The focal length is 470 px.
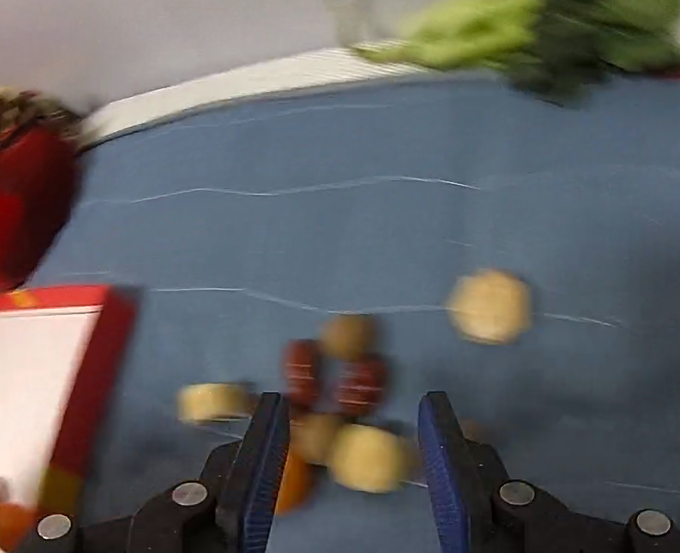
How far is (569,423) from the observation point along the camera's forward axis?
0.497 ft

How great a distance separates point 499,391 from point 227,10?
34.9 cm

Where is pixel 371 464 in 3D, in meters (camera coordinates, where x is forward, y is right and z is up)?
(0.167, 0.012, -0.072)

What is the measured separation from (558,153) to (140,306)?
0.263 meters

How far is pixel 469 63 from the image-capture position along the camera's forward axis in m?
0.262

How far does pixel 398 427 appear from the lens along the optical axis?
0.182 metres

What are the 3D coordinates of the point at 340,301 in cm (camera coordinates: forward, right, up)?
(22.3, 0.0, -1.2)

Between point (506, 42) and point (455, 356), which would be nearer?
point (455, 356)

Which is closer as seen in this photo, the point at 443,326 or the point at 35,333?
the point at 443,326

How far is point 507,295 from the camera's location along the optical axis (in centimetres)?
17.2

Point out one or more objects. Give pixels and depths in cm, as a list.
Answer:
- greens (557, 16): 19.7 cm

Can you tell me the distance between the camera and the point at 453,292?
0.201 m

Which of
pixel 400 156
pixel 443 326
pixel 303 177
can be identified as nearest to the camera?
pixel 443 326

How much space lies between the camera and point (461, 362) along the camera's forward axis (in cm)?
18.4

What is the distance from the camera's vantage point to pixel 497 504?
70 mm

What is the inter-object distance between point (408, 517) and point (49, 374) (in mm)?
268

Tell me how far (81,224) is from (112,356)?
173mm

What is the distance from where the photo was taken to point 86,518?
210mm
